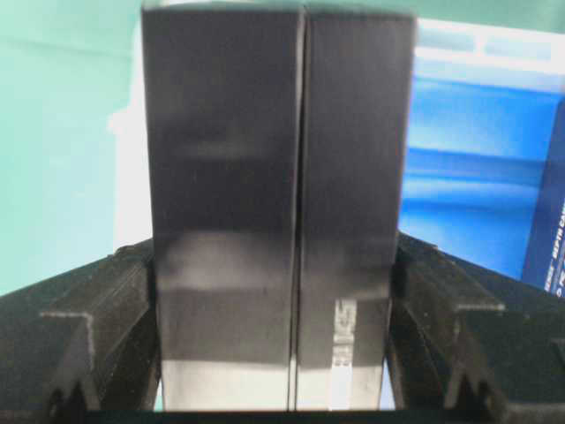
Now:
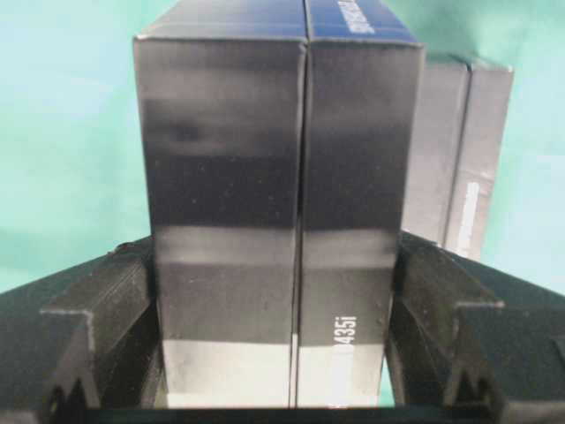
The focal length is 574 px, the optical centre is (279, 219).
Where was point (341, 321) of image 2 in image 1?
moved
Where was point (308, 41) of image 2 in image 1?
moved
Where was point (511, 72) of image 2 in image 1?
out of view
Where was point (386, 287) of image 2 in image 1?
moved
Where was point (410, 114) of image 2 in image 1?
moved
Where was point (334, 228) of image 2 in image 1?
moved
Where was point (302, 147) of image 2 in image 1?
moved
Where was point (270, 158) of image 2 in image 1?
moved
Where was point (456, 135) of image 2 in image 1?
out of view
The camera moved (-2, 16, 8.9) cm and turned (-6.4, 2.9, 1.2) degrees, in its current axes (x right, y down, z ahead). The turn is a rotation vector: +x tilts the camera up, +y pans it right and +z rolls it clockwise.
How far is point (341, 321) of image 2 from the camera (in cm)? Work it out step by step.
Same point in image 1: it moved, so can't triangulate
Depth by eye ~ 12.9 cm
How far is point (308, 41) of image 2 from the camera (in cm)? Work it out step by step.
Same point in image 1: it moved, so can't triangulate
Depth by eye ~ 9.9 cm
